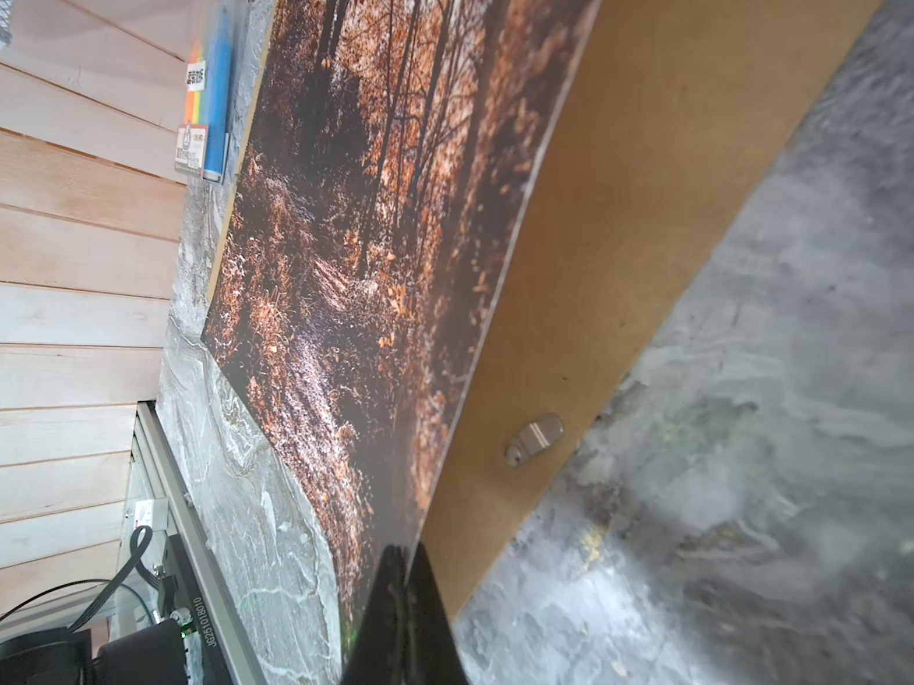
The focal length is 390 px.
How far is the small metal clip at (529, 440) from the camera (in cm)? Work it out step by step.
True size ≈ 2.2 cm
Edge pixels: (504, 458), (560, 420)
Size in the image = sqrt((560 - 504)^2 + (458 - 420)^2) = 68 px
Depth = focal length * true size / size in the image = 390 * 2.2 / 68 = 12.6 cm
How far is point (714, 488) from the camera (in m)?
0.09
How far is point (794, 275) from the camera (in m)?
0.08
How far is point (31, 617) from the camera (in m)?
0.52
